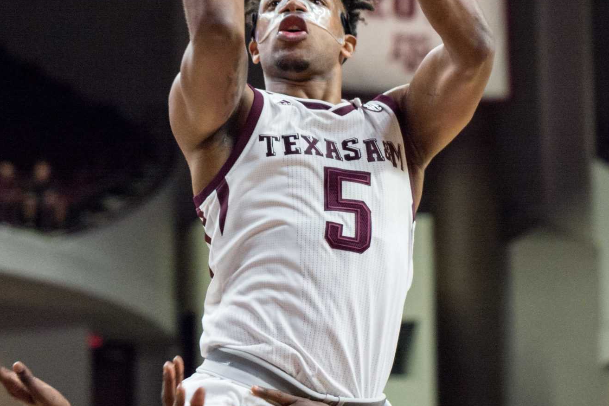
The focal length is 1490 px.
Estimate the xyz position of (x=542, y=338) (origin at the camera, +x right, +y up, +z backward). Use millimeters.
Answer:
(3087, -1758, -19301)

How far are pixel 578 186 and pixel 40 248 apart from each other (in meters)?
6.93

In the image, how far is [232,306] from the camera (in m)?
3.36

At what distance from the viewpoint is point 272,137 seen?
3.41 m

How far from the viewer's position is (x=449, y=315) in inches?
740

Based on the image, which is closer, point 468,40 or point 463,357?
point 468,40

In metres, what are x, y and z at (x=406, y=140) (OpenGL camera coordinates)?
(0.25, 0.15, -3.62)

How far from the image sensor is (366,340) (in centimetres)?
338

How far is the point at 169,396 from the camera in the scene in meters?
2.97

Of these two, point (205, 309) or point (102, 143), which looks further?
point (102, 143)

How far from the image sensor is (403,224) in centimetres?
351

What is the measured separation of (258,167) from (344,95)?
13.7m

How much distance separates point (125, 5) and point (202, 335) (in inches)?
668

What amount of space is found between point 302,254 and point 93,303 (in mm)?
14006

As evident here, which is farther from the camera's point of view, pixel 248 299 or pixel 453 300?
pixel 453 300

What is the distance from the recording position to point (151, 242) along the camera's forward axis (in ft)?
56.8

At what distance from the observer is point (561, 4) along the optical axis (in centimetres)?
1892

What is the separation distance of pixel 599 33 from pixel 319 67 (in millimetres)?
17529

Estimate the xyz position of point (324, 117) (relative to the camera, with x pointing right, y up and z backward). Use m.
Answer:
(0.05, 0.20, -3.49)

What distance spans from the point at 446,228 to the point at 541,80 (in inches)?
89.5

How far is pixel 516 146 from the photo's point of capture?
1908cm
